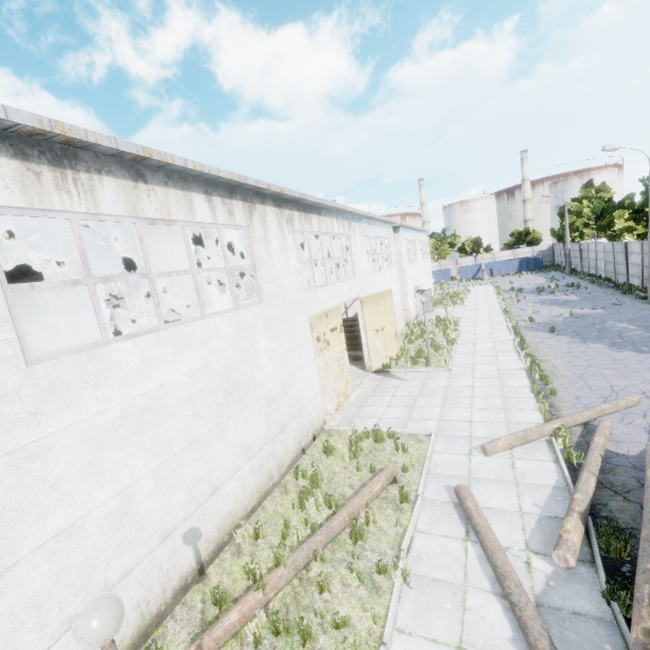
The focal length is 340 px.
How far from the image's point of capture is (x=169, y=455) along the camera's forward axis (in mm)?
6249

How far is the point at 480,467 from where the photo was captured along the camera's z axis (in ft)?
28.4

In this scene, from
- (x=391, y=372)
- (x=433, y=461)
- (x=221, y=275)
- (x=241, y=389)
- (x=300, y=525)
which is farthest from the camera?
(x=221, y=275)

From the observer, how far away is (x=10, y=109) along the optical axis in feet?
13.7

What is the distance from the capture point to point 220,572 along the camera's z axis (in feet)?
22.0

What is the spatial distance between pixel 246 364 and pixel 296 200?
6.16 metres

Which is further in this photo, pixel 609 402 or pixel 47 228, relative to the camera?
pixel 47 228

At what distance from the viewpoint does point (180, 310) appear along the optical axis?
2690cm

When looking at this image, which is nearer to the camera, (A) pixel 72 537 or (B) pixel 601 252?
(A) pixel 72 537

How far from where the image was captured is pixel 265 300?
31.1ft

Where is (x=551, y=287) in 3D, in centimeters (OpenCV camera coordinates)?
(2285, -373, 3448)

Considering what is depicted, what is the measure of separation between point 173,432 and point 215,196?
209 inches

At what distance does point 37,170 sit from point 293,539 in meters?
7.64

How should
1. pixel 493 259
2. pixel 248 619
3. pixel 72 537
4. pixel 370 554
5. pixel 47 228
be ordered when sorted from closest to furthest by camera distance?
pixel 72 537
pixel 248 619
pixel 370 554
pixel 47 228
pixel 493 259

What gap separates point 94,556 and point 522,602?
20.7 feet

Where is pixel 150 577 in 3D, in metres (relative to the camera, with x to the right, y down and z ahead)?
(-2.98, 4.30, 5.71)

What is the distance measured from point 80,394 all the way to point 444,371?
14.4 meters

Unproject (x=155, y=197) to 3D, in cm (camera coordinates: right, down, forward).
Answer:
(-324, -243, 646)

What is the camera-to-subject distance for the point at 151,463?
19.4 feet

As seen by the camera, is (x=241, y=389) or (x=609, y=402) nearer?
(x=241, y=389)

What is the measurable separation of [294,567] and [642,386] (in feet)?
41.3

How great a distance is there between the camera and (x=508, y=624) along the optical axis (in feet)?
16.3

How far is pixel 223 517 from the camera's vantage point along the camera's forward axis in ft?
24.1
